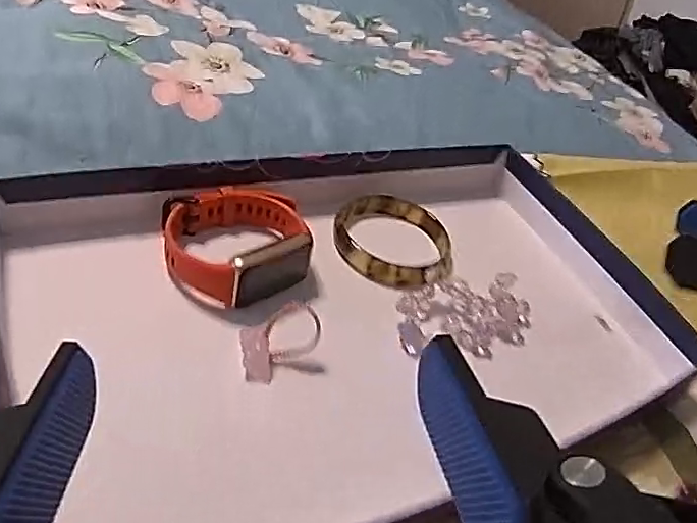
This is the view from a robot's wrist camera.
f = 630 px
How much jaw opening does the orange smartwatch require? Best guess: 2.5 inches.
